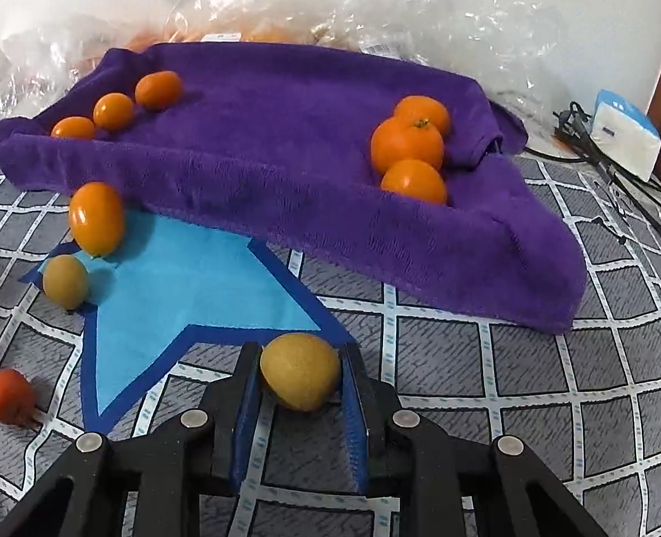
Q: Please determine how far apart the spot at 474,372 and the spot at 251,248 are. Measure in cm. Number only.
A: 11.2
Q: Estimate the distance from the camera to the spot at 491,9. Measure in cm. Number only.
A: 26.2
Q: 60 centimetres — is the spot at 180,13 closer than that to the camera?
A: yes
